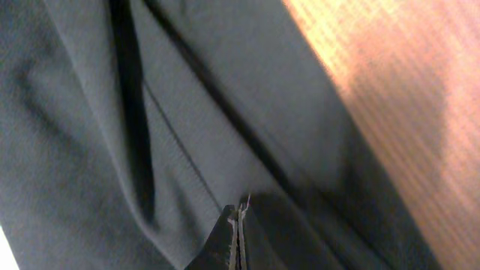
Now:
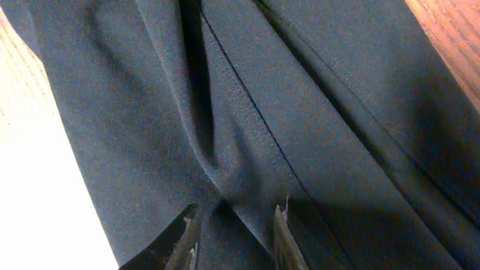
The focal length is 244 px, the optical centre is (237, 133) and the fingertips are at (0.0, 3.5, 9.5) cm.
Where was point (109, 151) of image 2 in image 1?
[42, 219]
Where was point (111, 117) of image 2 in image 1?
[45, 184]
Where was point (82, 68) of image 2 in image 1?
[12, 134]
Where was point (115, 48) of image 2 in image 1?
[51, 108]
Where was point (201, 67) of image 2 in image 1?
[141, 128]
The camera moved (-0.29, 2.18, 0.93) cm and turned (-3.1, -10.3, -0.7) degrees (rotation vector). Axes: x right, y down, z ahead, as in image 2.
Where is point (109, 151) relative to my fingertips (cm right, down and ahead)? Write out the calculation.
Same point in image 1: (42, 219)
Lens distortion: small
Without the rotation = (42, 219) rotated by (3.1, 10.3, 0.7) degrees = (107, 194)
Shift in y = 194 - 151 = 43 px
Pixels from centre = 194 - 133 = 61 px
Depth = (focal length * move down - pixels from centre * move ahead) / shift = (244 * 2.18 - 61 * 0.93) / 43 = (531.92 - 56.73) / 43 = 475.19 / 43 = 11.1 cm
Right of the camera = (x - centre x) * depth / focal length = (109 - 237) * 11.1 / 244 = -5.8 cm
Down from the camera = (y - centre y) * depth / focal length = (151 - 133) * 11.1 / 244 = 0.8 cm
From the fingertips = (right, down, depth) - fingertips = (-5.8, 0.8, 11.1) - (0.0, 3.5, 9.5) = (-5.8, -2.7, 1.6) cm
Between the fingers? no
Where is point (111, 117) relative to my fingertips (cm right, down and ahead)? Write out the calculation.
Same point in image 1: (45, 184)
Lens distortion: small
Without the rotation = (45, 184) rotated by (3.1, 10.3, 0.7) degrees = (109, 164)
Shift in y = 164 - 117 = 47 px
Pixels from centre = 164 - 133 = 31 px
Depth = (focal length * move down - pixels from centre * move ahead) / shift = (244 * 2.18 - 31 * 0.93) / 47 = (531.92 - 28.83) / 47 = 503.09 / 47 = 10.7 cm
Right of the camera = (x - centre x) * depth / focal length = (111 - 237) * 10.7 / 244 = -5.5 cm
Down from the camera = (y - centre y) * depth / focal length = (117 - 133) * 10.7 / 244 = -0.7 cm
From the fingertips = (right, down, depth) - fingertips = (-5.5, -0.7, 10.7) - (0.0, 3.5, 9.5) = (-5.5, -4.2, 1.2) cm
Between the fingers? no
